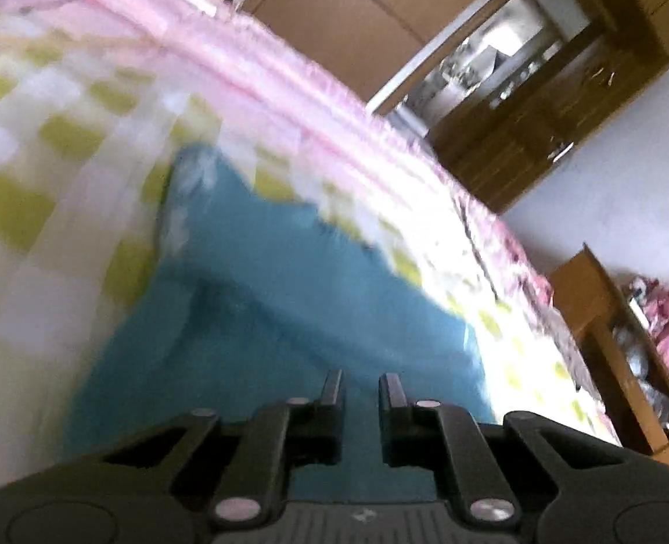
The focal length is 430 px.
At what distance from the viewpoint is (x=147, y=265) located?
282 mm

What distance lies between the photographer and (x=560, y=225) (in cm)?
233.6

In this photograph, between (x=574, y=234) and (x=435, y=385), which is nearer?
(x=435, y=385)

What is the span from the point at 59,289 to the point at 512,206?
2.72 m

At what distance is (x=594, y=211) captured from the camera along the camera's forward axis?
2.20 meters

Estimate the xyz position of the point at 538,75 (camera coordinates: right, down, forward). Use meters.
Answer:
(1.552, -1.538, 2.850)

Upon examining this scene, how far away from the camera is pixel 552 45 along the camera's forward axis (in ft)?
11.86

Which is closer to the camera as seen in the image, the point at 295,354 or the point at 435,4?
the point at 295,354

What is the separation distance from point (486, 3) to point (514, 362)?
2620mm

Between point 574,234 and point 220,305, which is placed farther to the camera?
point 574,234

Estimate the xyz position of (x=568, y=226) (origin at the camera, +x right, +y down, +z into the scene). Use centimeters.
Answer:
(137.5, -27.4, 228.9)

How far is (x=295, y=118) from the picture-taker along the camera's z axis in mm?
730

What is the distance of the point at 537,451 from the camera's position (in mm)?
71

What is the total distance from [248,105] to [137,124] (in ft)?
0.94

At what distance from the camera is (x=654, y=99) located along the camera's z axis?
2020mm

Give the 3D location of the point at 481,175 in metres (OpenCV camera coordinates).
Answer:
(1.030, -0.688, 2.884)

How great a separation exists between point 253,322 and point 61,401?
0.15 meters

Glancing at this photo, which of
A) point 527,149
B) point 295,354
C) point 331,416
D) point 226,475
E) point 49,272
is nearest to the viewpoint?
point 226,475

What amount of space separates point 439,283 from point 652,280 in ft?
5.79

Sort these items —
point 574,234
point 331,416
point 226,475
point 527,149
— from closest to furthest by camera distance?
point 226,475, point 331,416, point 574,234, point 527,149

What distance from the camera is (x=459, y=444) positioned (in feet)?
0.26

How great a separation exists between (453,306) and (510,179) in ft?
7.59

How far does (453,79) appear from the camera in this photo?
5.24 meters
